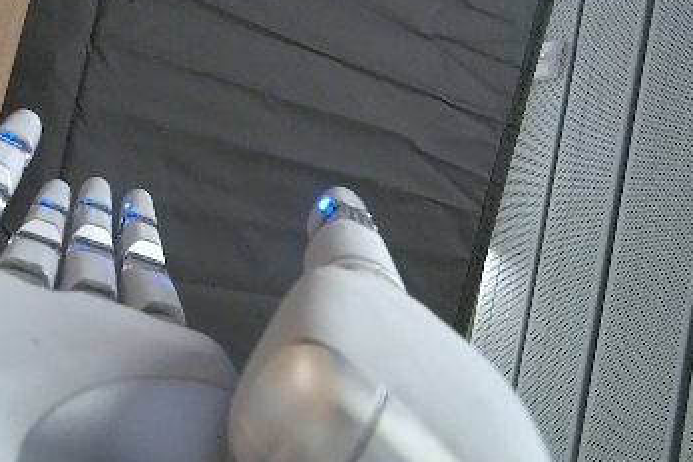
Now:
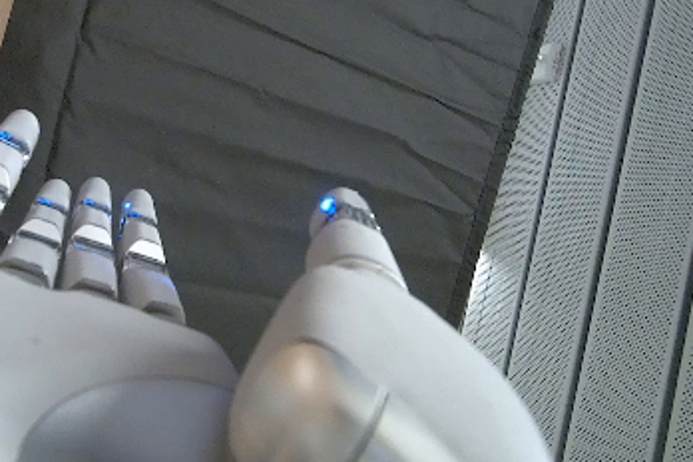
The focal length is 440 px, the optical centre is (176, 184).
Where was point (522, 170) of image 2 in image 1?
[528, 166]
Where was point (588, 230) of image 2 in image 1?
[595, 227]
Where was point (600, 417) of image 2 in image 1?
[613, 419]
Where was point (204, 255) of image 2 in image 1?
[210, 256]
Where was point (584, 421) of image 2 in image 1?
[598, 423]
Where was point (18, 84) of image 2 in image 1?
[32, 92]
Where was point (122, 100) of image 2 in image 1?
[131, 106]
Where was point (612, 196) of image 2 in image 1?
[618, 193]
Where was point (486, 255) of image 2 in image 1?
[494, 253]
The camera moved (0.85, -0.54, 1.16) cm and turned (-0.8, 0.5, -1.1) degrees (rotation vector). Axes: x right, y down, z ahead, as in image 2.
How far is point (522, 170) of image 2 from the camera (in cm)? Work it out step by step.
Same point in image 1: (528, 166)
Lens distortion: small
Without the rotation = (528, 166) rotated by (0.8, -0.5, 1.1) degrees = (522, 167)
Disparity in y = 167 - 170 = -3 px, too small to triangulate
Estimated depth: about 149.1 cm
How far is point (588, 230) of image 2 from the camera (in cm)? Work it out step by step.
Same point in image 1: (595, 227)
Lens distortion: small
Without the rotation = (595, 227) rotated by (0.8, -0.5, 1.1) degrees = (586, 228)
Disparity in x = 586 - 588 = -2 px, too small to triangulate
Estimated depth: about 126.3 cm
